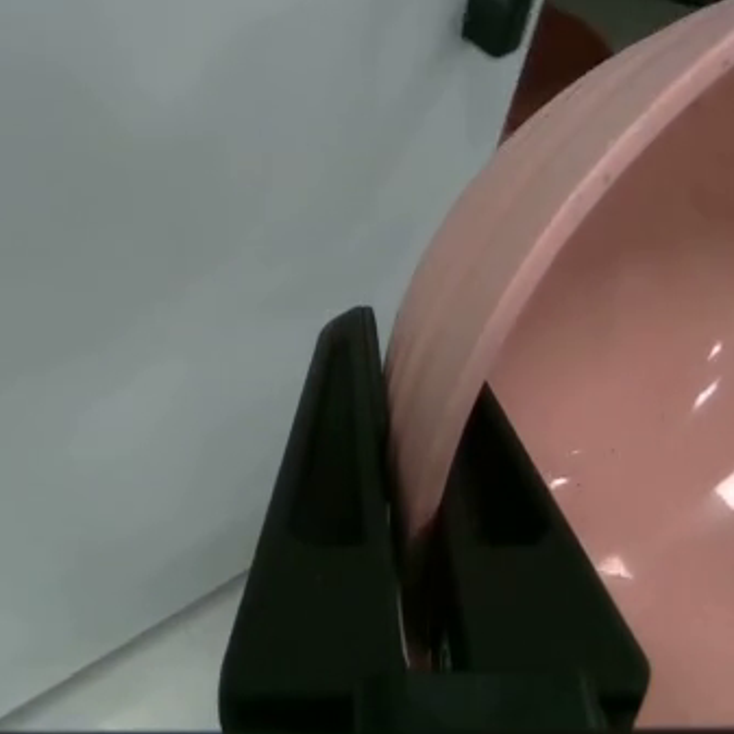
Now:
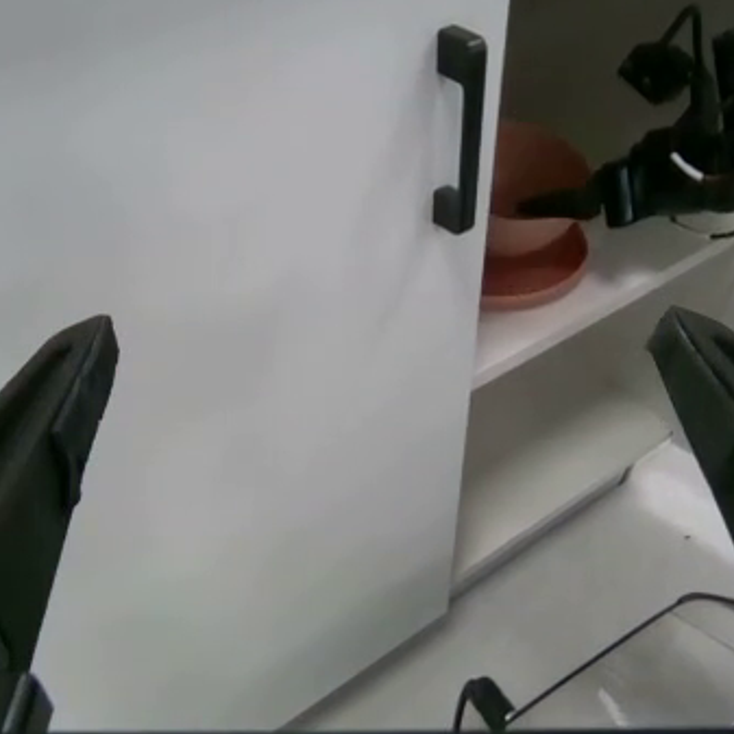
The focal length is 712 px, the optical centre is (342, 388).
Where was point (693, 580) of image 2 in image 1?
hidden
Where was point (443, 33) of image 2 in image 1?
out of view
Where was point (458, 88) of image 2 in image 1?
out of view
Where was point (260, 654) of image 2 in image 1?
[187, 551]
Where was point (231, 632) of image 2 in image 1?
[154, 536]
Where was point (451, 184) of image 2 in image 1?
out of view
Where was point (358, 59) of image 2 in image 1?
out of view
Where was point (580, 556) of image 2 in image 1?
hidden
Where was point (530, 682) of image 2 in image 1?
hidden
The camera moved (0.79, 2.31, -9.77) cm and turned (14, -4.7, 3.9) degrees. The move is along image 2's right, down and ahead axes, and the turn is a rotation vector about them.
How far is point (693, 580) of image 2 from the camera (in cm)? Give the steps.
Match in image 1: hidden, so can't triangulate
Depth by eye ≈ 84.4 cm
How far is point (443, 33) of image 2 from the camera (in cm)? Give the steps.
Match in image 1: out of view, so can't triangulate
Depth by eye ≈ 30.9 cm
